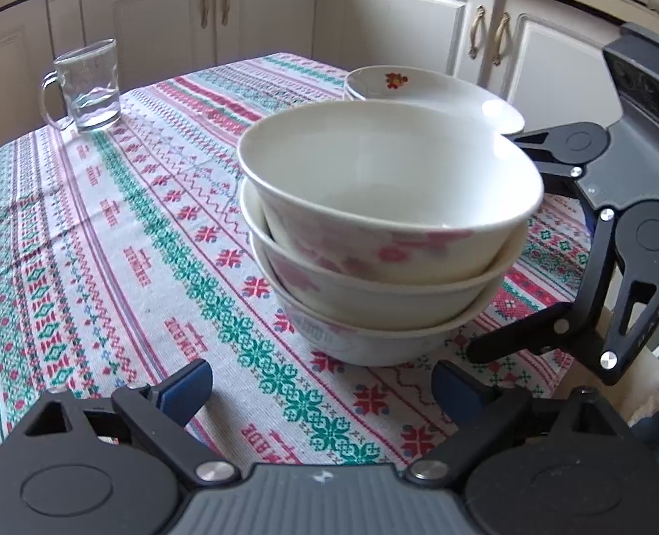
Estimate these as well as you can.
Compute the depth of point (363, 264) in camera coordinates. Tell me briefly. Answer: Close to 9.8 cm.
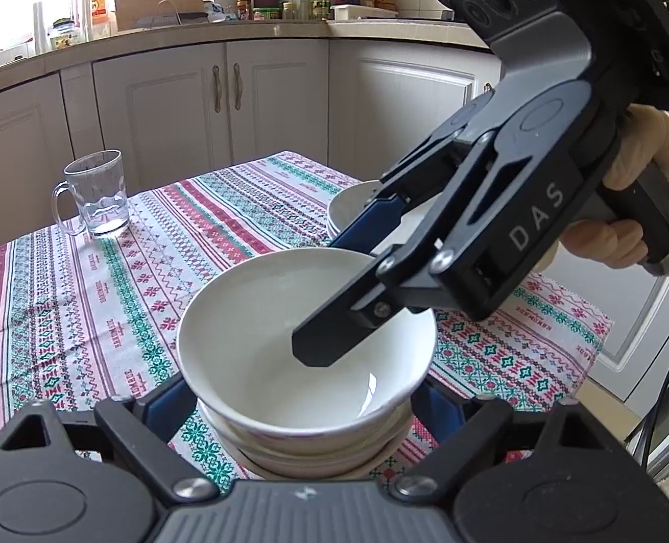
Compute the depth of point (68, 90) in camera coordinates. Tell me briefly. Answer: Close to 69.5 cm.
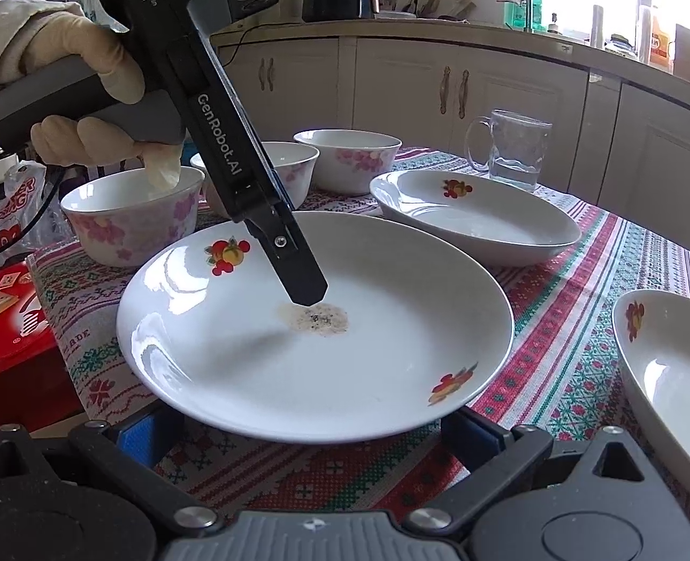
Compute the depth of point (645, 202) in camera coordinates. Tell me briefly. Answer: Close to 75.5 cm.
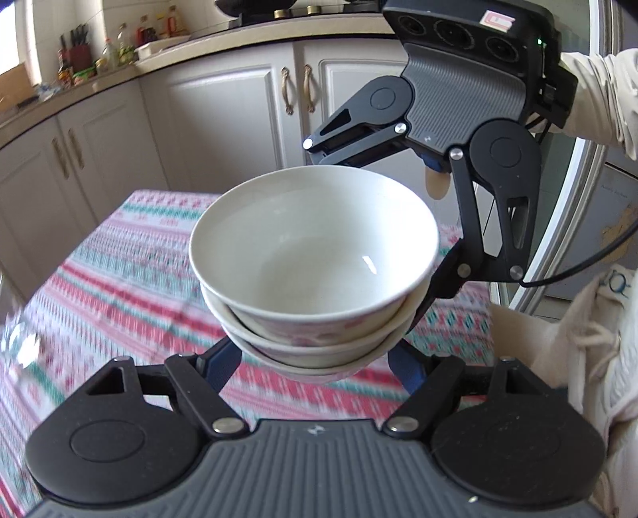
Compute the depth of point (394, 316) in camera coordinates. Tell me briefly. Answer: Close to 10.5 cm.
